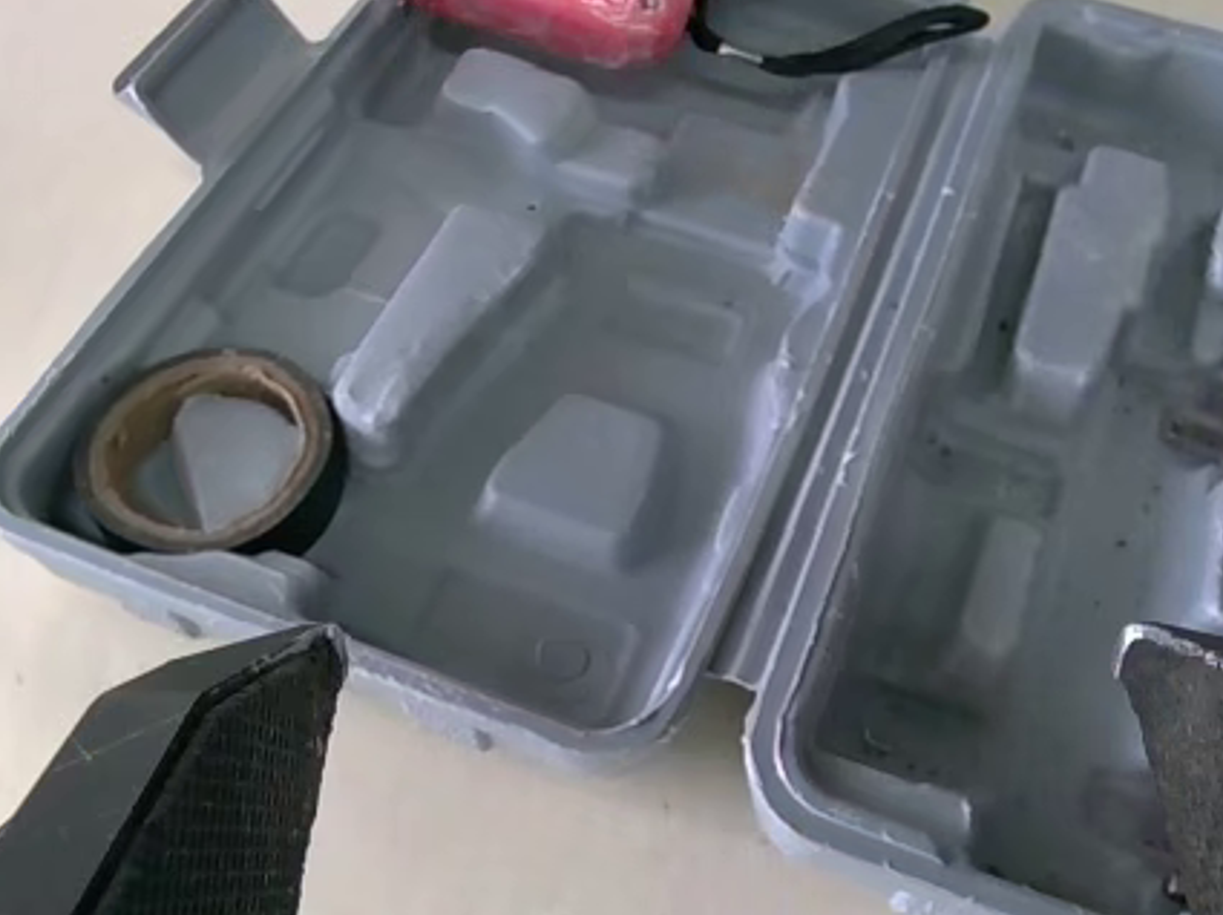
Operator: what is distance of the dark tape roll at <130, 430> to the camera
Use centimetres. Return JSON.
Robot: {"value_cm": 19.1}
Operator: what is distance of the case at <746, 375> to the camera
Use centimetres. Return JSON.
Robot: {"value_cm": 20.6}
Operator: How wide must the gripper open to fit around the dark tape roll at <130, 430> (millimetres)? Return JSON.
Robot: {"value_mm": 43}
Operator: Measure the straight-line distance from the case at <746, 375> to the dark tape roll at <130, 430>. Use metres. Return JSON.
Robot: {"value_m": 0.107}
